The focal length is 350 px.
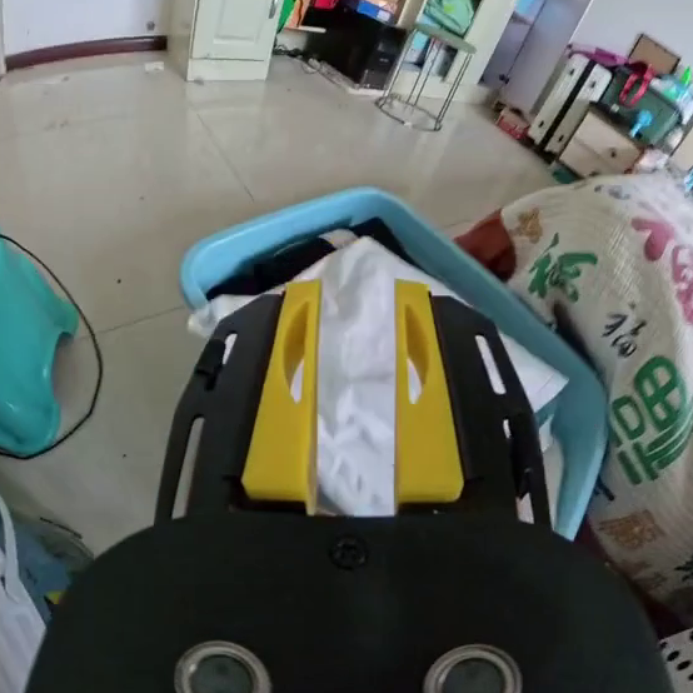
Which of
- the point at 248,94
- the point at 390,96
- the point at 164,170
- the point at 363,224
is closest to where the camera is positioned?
the point at 363,224

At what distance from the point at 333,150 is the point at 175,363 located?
1606 millimetres

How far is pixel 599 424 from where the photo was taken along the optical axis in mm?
634

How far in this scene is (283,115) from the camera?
6.521 ft

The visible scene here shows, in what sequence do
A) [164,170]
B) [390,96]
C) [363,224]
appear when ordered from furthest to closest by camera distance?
1. [390,96]
2. [164,170]
3. [363,224]

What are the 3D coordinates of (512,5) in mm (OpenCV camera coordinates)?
(1855, -3662, 2391)

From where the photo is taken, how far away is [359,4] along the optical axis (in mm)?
2083

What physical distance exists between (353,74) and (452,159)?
1332 millimetres

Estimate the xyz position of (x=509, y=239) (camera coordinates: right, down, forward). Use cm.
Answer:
(39.8, -24.8, 77.3)

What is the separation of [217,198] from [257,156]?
44.6 centimetres

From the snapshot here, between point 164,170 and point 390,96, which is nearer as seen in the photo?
point 164,170

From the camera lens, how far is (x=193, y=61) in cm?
181.5

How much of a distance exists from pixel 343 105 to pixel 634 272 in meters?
2.63

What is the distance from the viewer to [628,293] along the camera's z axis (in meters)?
0.53

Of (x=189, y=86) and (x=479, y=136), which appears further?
(x=479, y=136)

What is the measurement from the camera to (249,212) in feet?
4.64

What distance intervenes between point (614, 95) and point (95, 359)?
4487 millimetres

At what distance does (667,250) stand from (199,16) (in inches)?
108.94

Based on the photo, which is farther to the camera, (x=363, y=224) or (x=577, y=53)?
(x=577, y=53)

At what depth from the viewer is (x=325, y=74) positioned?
2.68m

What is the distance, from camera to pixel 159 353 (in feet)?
3.14

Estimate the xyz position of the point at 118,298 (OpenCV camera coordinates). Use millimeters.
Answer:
(-745, -126, 1012)

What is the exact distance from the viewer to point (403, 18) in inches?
86.28
